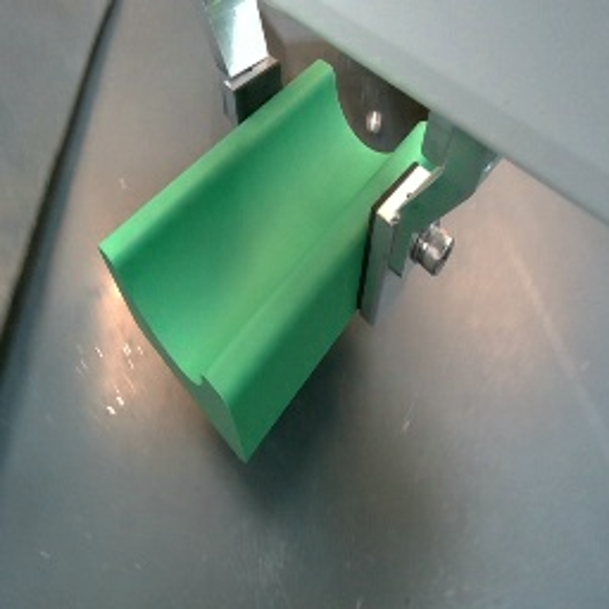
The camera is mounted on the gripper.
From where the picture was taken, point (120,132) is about 25.0 centimetres away.
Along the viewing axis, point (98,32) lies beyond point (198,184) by 17.5 centimetres.
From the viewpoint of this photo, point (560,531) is 13.1 centimetres away.
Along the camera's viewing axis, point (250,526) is 13.5 centimetres out.
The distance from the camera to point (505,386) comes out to 15.8 centimetres.
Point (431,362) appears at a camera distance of 16.4 centimetres.
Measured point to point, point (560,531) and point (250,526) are 11.1 centimetres apart.
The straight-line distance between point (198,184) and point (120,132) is 15.7 centimetres.
